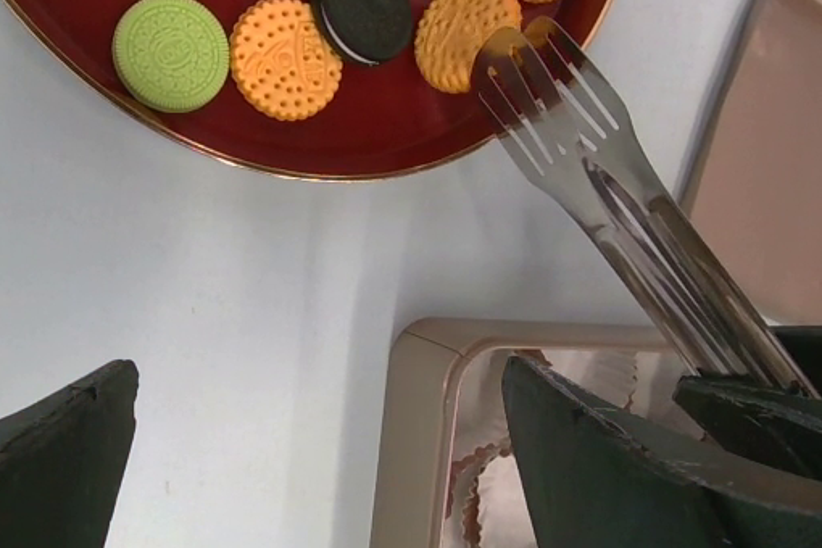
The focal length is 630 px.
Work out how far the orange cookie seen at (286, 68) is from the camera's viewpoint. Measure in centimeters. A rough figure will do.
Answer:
25 centimeters
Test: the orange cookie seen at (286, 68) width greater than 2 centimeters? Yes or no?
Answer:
Yes
